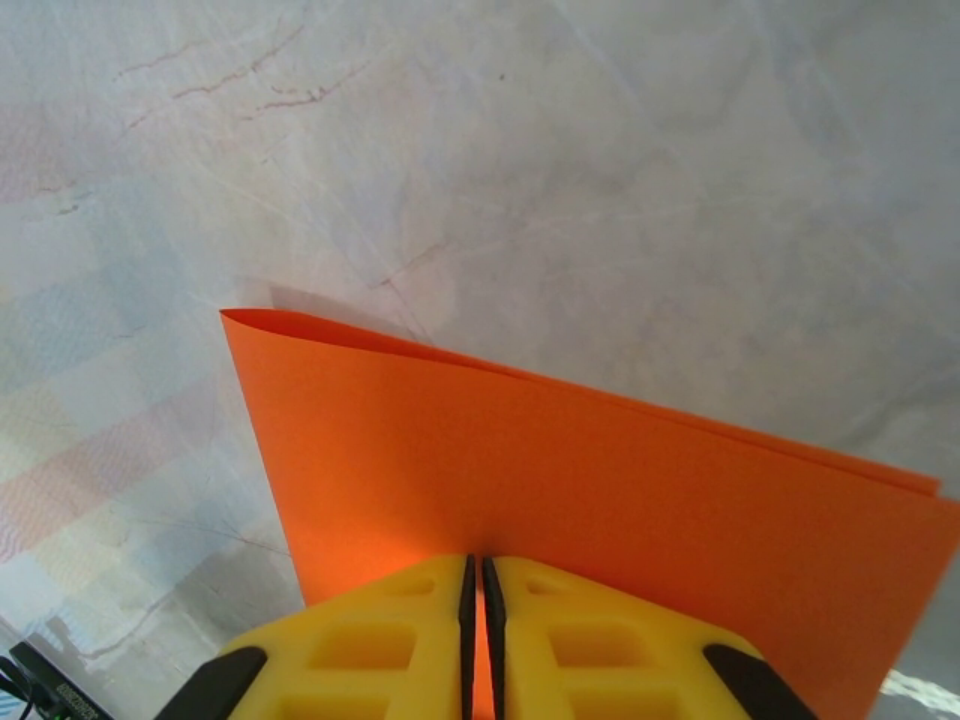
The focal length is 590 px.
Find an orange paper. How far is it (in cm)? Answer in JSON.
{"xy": [408, 450], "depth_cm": 8.7}
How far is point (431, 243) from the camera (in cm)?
7.0
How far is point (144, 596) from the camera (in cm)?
20.8
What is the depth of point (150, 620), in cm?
21.9
